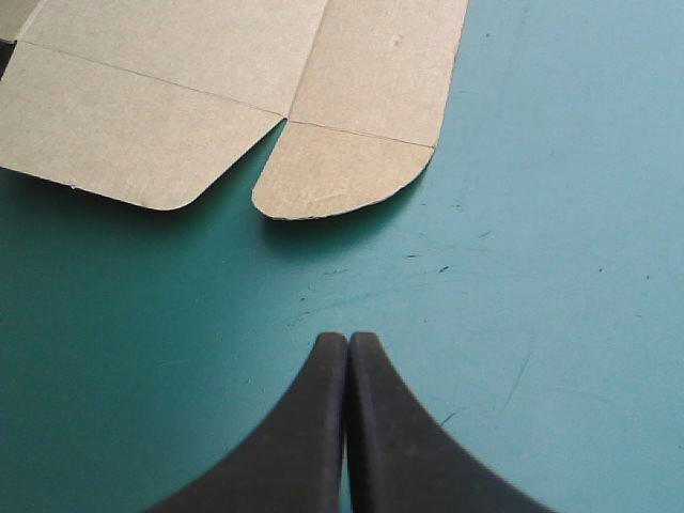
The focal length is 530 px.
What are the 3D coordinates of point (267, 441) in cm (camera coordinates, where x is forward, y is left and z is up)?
(7.6, 1.0, -3.0)

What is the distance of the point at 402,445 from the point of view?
75mm

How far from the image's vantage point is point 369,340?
11.4cm

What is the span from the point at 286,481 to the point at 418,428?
2.4 centimetres

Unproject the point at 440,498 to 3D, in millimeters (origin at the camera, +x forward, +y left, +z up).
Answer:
(62, -12, -31)

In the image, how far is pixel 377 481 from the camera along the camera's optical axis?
6.6 centimetres

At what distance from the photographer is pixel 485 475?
6.8cm

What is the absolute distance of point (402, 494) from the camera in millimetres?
62

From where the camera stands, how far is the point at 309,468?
69 mm

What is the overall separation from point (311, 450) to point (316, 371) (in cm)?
2.5

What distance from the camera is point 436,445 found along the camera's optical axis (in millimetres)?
76

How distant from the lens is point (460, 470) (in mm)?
69

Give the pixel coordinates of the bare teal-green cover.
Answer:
(534, 266)
